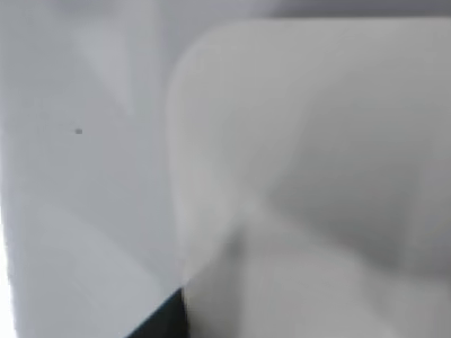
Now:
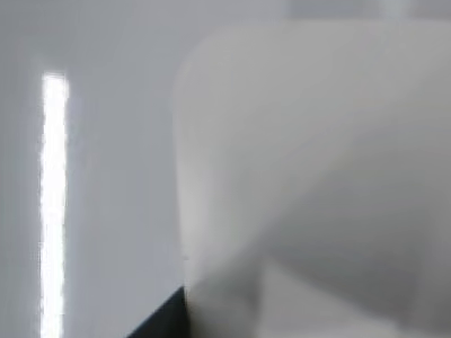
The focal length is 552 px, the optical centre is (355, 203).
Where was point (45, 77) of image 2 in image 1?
out of view
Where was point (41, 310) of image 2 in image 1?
out of view
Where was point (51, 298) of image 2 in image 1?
out of view
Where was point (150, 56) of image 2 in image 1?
out of view
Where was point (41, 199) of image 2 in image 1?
out of view
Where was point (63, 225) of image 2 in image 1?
out of view
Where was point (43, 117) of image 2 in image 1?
out of view
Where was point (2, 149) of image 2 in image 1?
out of view
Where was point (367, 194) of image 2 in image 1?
out of view
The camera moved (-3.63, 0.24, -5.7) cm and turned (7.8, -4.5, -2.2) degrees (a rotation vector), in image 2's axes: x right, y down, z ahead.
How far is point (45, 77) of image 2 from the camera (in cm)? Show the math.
In image 1: out of view, so can't triangulate
Depth ≈ 17.8 cm
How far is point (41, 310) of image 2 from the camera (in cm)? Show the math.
In image 1: out of view, so can't triangulate
Depth ≈ 20.2 cm
